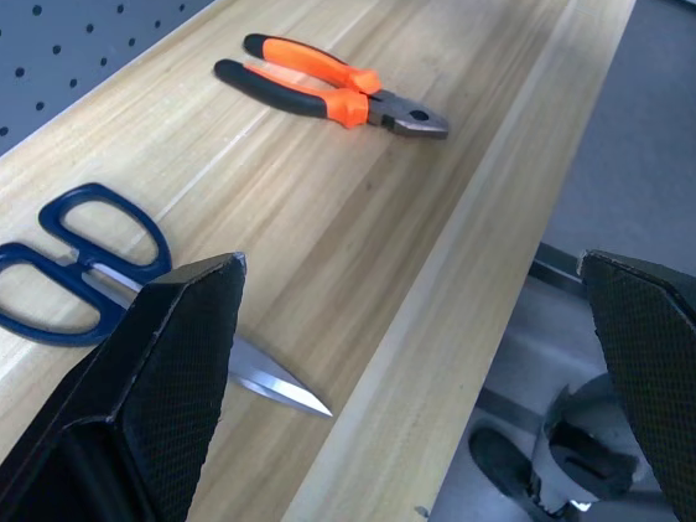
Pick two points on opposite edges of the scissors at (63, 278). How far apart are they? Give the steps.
True span: about 7.9 cm
Edge pixels: (14, 331), (134, 205)
Span in pixels = sqrt((134 - 14)^2 + (331 - 205)^2) = 174 px
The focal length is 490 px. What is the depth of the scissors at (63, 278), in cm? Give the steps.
Distance = focal length * true span / span in pixels = 490 * 7.9 / 174 = 22.2 cm
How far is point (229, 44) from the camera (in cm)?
34.0
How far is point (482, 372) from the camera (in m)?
0.239
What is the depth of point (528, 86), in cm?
35.6
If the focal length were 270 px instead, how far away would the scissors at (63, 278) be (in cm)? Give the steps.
Distance = focal length * true span / span in pixels = 270 * 7.9 / 174 = 12.3 cm
